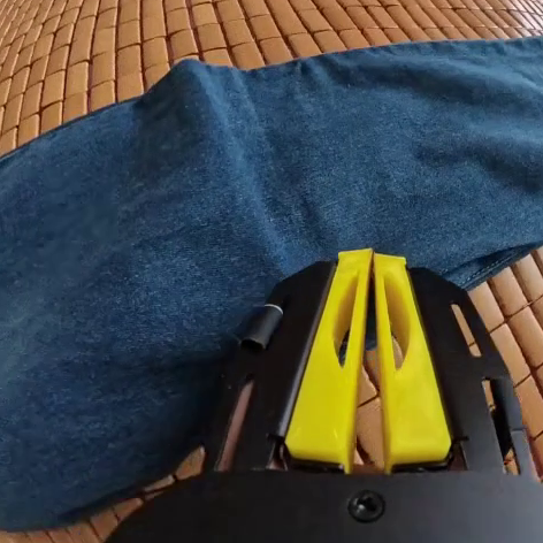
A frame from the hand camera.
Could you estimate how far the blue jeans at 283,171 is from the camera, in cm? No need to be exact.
19
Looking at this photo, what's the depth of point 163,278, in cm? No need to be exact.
18
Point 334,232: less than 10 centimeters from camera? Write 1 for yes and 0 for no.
0
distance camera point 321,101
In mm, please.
208
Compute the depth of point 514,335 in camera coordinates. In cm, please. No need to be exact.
17
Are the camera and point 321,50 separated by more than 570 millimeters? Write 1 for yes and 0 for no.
0
